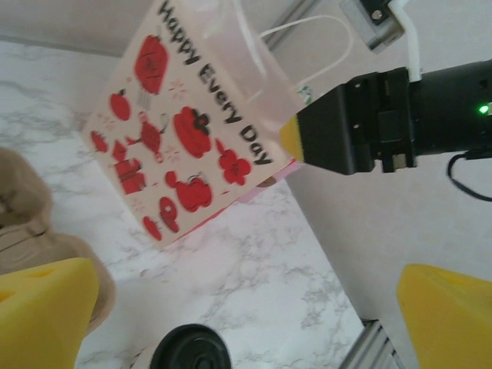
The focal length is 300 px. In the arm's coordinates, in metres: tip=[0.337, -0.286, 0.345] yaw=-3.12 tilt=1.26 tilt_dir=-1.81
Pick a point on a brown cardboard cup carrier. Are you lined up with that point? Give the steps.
Brown cardboard cup carrier: at (29, 244)
Spot straight below the gripper: (43, 366)
Error right in the picture ≈ -0.060 m
Error up in the picture ≈ 0.087 m
Picture right, in the arm's axes = (cos(yaw), sin(yaw)) = (cos(-3.12), sin(-3.12)) = (-1.000, -0.022)
Picture up, in the arm's axes = (-sin(yaw), cos(yaw)) = (0.022, -1.000)
Move = error right × picture right + error up × picture up = -0.060 × (-1.000, -0.022) + 0.087 × (0.022, -1.000) = (0.062, -0.086) m
Goal = tip + move = (0.337, -0.286) + (0.062, -0.086) = (0.399, -0.372) m
Distance to move = √(0.062² + (-0.086)²) = 0.106 m
Lined up (within 0.02 m)? 0.106 ≥ 0.02, so no
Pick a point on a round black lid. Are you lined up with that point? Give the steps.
Round black lid: at (192, 346)
Spot straight below the gripper: (43, 366)
Error right in the picture ≈ 0.101 m
Error up in the picture ≈ 0.016 m
Picture right, in the arm's axes = (cos(yaw), sin(yaw)) = (cos(-3.12), sin(-3.12)) = (-1.000, -0.022)
Picture up, in the arm's axes = (-sin(yaw), cos(yaw)) = (0.022, -1.000)
Move = error right × picture right + error up × picture up = 0.101 × (-1.000, -0.022) + 0.016 × (0.022, -1.000) = (-0.101, -0.018) m
Goal = tip + move = (0.337, -0.286) + (-0.101, -0.018) = (0.236, -0.304) m
Distance to move = √((-0.101)² + (-0.018)²) = 0.103 m
Lined up (within 0.02 m)? 0.103 ≥ 0.02, so no
